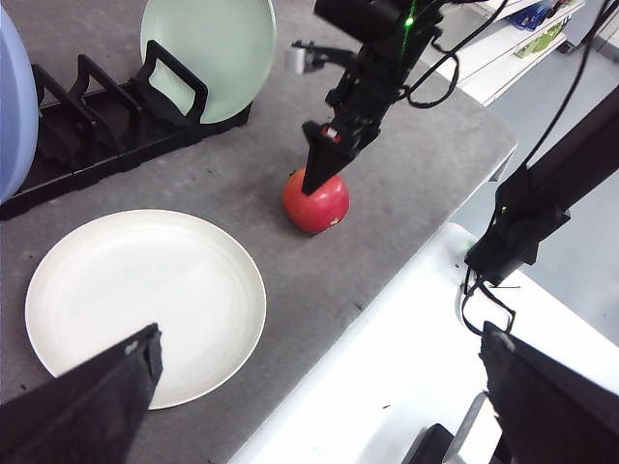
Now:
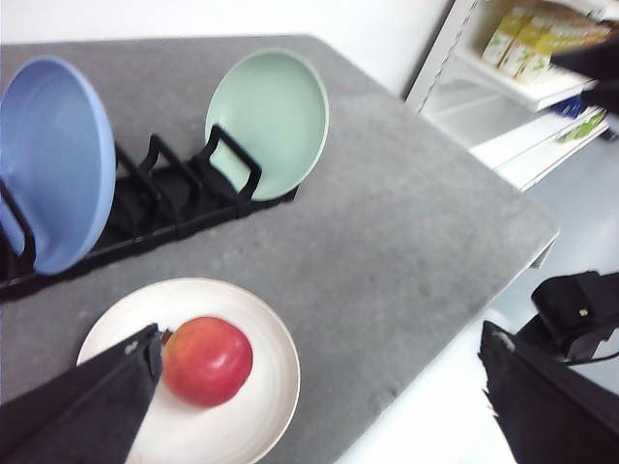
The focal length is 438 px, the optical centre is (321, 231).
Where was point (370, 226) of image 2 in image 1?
hidden
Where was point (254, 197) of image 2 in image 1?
[203, 120]
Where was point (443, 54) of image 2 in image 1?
out of view
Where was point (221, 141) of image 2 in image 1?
[159, 60]
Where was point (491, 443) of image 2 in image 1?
[453, 345]
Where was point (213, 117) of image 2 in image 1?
[148, 33]
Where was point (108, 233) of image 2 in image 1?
[44, 167]
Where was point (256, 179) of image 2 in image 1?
[203, 100]
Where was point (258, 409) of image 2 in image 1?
[225, 333]
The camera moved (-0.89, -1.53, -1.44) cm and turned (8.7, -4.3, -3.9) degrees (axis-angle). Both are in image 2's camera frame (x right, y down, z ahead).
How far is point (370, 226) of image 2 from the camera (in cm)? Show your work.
In image 1: hidden, so can't triangulate
Depth by eye ≈ 69.4 cm
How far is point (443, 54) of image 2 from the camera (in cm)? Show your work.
In image 1: out of view, so can't triangulate
Depth by eye ≈ 165.0 cm
